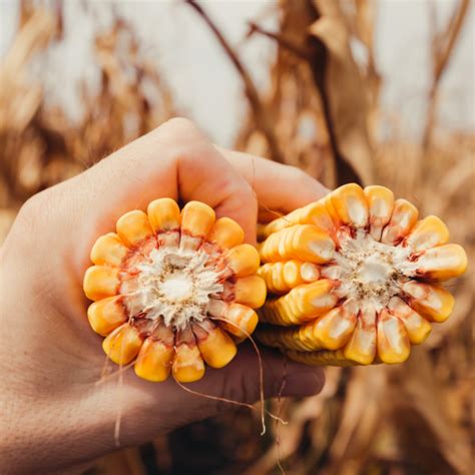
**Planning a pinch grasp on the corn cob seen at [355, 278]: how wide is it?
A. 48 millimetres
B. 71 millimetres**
A

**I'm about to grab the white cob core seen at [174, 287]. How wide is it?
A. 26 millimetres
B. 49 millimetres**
A

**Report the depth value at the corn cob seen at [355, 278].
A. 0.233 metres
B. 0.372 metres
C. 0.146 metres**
A

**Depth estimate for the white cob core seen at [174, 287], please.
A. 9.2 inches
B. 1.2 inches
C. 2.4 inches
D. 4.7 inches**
A

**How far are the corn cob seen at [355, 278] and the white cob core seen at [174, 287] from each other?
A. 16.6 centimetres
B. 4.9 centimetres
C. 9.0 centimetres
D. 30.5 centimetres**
B

